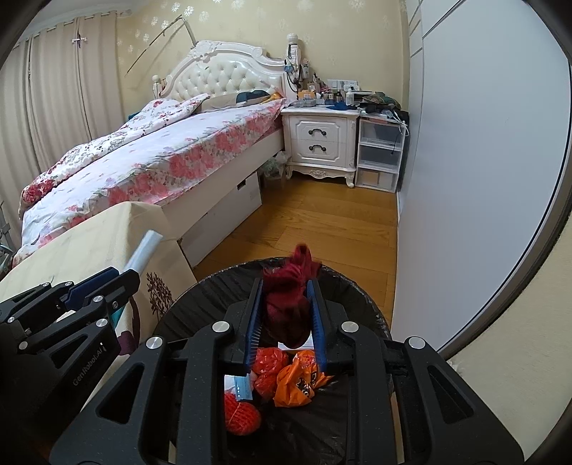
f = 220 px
the depth at the point at x=291, y=241, in cm? A rough figure will do. Digits only.
114
distance from camera to the point at x=321, y=96, in cm? A rough figure will do. Digits only.
144
Estimate the camera's range to the point at x=295, y=419. Answer in cm. A rough figure will do. Digits only.
17
Between the point at x=172, y=172 and the point at x=127, y=236, which is further from where the shot was taken?
point at x=172, y=172
Say the depth of the point at x=308, y=350. Answer in cm. A rough figure will do. Digits only.
24
Find the depth of the point at x=228, y=119. Answer in cm. A rough figure will do. Digits only.
104
In the actual world, the point at x=172, y=172 is how far from the point at x=308, y=350, in cm? A rough figure will do. Digits only.
75
